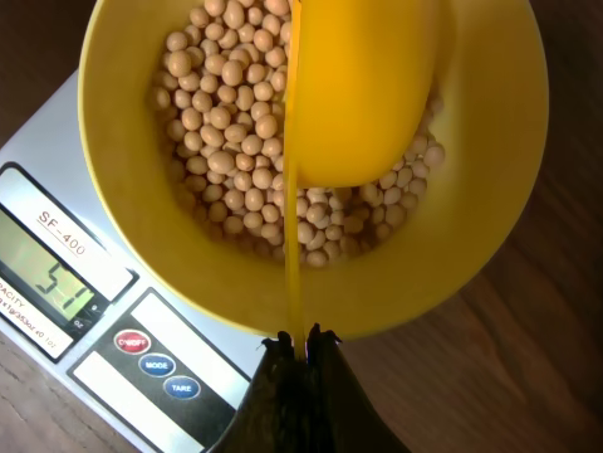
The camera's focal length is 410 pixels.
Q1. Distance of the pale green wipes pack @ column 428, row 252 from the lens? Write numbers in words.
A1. no pale green wipes pack in view

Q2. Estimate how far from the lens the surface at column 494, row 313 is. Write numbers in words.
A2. twenty centimetres

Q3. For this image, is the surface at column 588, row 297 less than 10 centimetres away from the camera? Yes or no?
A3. no

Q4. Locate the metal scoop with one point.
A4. not visible

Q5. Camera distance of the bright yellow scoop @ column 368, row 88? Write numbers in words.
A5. nine centimetres

